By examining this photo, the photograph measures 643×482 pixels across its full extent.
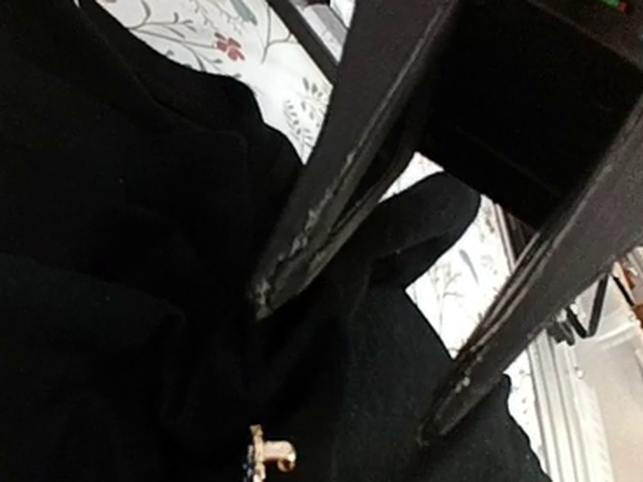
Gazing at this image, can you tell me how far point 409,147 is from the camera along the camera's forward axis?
15.4cm

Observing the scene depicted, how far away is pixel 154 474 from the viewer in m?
0.124

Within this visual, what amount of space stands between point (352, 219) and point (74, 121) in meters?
0.085

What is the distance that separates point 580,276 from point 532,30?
52mm

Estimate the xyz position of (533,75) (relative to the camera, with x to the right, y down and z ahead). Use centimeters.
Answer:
(4.7, -3.6, 12.2)

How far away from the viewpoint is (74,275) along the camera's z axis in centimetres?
12.7

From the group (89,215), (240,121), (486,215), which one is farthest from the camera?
(486,215)

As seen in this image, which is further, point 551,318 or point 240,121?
point 240,121

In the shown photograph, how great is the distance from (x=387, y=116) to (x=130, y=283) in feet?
0.254

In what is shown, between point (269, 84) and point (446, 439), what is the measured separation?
0.177 metres

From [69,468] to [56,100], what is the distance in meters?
0.102

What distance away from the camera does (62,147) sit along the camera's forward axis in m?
0.149

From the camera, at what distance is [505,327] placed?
0.098 meters

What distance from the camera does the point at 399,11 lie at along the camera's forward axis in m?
0.111

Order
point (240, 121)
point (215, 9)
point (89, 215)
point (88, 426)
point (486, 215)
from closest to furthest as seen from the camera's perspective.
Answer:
point (88, 426) < point (89, 215) < point (240, 121) < point (215, 9) < point (486, 215)

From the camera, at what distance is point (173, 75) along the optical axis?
8.18 inches

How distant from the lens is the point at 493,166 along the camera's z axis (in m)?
0.153

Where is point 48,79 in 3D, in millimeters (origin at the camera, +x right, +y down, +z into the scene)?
(-78, -48, 156)

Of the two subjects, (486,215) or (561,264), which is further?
(486,215)

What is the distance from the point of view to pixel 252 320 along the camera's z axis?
15.5 cm

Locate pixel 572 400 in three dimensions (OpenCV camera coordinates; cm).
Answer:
(18.3, 11.2, 39.4)

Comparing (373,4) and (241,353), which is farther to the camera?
(241,353)
